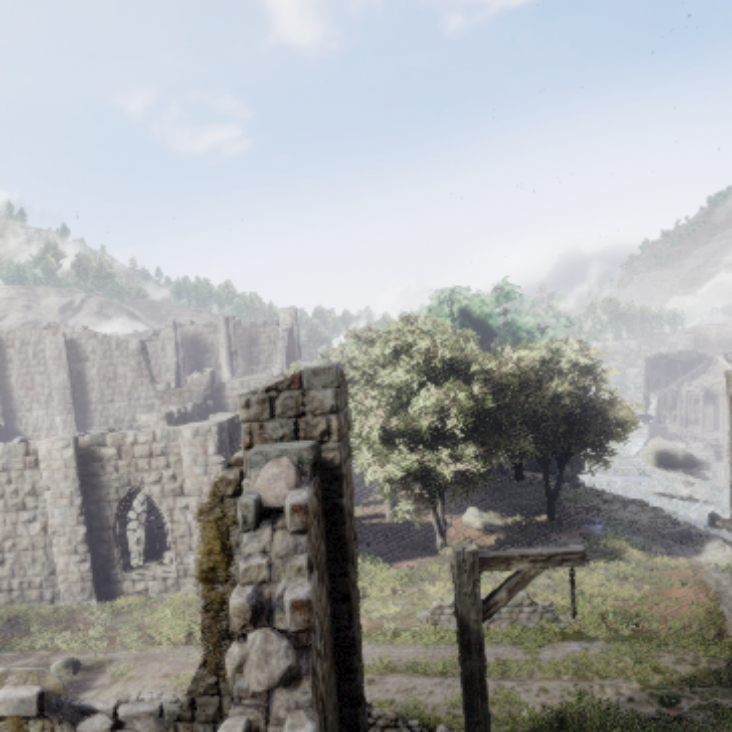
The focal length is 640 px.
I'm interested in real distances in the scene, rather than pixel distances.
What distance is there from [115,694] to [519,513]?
72.2ft

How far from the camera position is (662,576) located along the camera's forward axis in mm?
20233

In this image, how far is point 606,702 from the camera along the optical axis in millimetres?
12390

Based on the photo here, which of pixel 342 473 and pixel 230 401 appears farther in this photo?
pixel 230 401

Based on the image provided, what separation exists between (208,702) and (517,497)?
97.4 feet

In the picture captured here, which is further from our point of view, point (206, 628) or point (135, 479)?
point (135, 479)

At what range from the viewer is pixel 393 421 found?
20.7 m

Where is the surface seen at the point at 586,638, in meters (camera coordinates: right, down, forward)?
(5.26, 6.68, 15.48)

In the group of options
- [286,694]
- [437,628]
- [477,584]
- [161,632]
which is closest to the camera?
[286,694]

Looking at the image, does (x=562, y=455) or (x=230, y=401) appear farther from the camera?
(x=230, y=401)

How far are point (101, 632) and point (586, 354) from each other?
22509mm

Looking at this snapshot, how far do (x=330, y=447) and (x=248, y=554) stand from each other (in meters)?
2.14

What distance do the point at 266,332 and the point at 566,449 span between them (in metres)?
27.0

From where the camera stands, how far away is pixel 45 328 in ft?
134

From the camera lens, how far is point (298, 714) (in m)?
5.37

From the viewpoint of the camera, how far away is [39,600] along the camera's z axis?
2104 centimetres

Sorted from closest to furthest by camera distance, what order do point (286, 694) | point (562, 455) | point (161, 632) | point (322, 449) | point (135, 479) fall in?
point (286, 694), point (322, 449), point (161, 632), point (135, 479), point (562, 455)

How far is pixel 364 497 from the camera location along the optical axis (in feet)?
134

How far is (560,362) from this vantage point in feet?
99.1

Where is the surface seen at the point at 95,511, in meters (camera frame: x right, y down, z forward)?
(-9.39, 5.13, 21.00)

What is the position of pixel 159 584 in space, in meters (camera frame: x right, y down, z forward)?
(-7.18, 7.66, 21.02)

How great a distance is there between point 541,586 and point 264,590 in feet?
51.2

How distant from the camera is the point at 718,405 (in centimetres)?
7547
